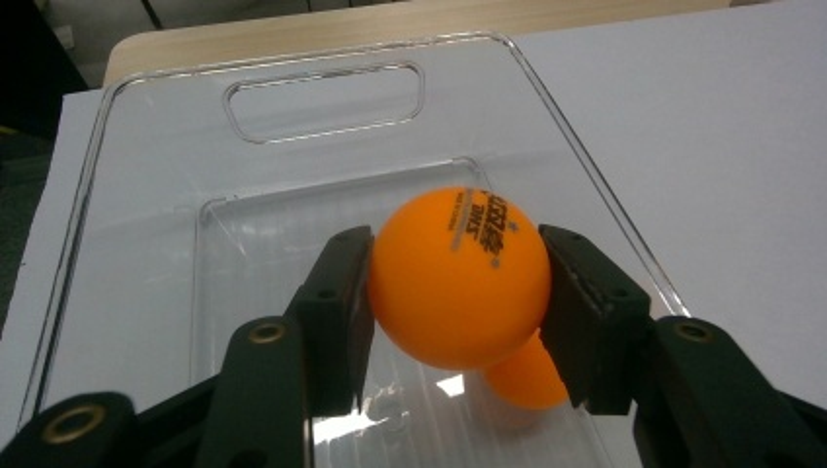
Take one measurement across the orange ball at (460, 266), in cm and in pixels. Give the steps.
Real span ~ 3.5 cm
Edge pixels: (460, 188), (460, 369)
Span in pixels = 369 - 188 = 181 px
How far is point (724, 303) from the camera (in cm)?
19.9
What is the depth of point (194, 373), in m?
0.178
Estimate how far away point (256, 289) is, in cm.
19.9
